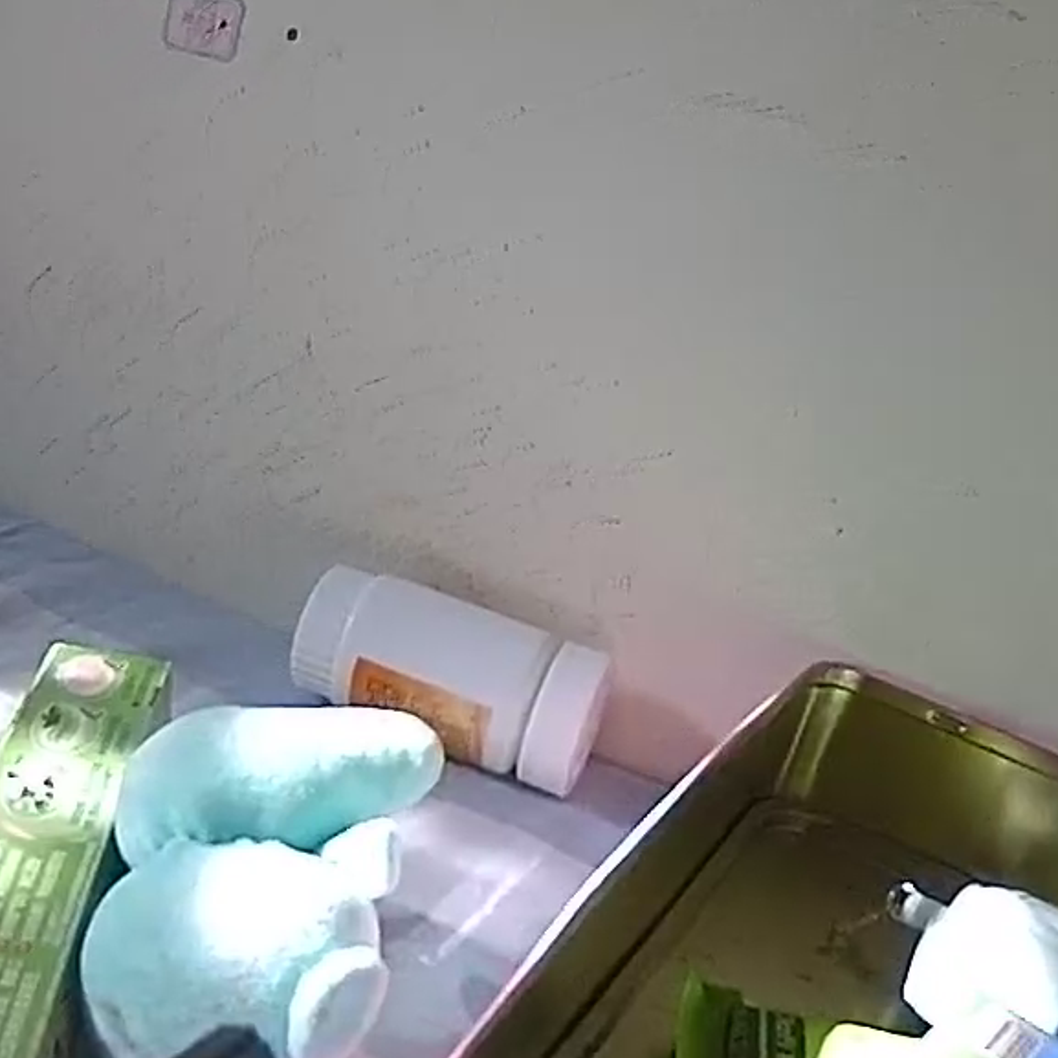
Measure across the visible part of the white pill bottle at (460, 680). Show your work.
True size ≈ 10.9 cm
Endpoints: (297, 620), (596, 731)
Size in the image = √((596 − 297)² + (731 − 620)²) = 319 px
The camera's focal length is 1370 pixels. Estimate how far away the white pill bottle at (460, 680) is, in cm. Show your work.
Distance from the camera = focal length × true size / size in the image = 1370 × 10.9 / 319 = 46.8 cm
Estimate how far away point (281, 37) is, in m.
0.41
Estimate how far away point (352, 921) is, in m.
0.29
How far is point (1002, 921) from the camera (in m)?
0.36
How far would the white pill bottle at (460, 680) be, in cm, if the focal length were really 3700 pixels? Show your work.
Distance from the camera = focal length × true size / size in the image = 3700 × 10.9 / 319 = 126.4 cm
